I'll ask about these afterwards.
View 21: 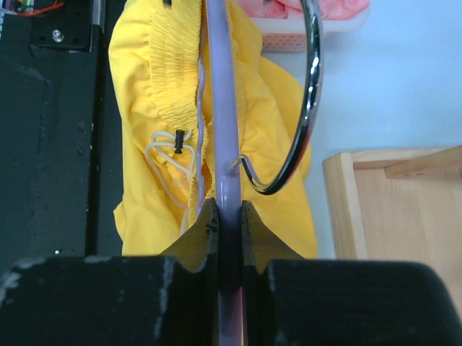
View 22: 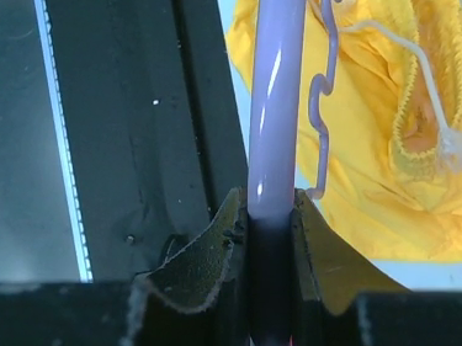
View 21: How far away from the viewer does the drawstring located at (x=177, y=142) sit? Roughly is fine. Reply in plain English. Around 0.28m.
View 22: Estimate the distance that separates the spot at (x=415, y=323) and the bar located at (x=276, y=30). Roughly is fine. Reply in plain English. Roughly 0.09m.
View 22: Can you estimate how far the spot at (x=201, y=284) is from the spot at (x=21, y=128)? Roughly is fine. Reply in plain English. Looks like 0.44m.
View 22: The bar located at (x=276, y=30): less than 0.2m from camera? Yes
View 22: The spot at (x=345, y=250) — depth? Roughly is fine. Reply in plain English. The spot at (x=345, y=250) sits about 0.09m away.
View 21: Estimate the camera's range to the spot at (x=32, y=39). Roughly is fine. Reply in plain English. Roughly 0.36m from the viewpoint.
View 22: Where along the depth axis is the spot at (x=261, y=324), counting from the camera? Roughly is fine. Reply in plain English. About 0.12m from the camera.
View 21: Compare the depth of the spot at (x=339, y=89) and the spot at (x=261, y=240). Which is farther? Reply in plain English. The more distant is the spot at (x=339, y=89).
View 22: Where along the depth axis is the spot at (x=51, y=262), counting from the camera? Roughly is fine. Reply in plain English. The depth is 0.47m.
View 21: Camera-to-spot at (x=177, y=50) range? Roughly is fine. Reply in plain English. The camera is 0.23m from the spot at (x=177, y=50).
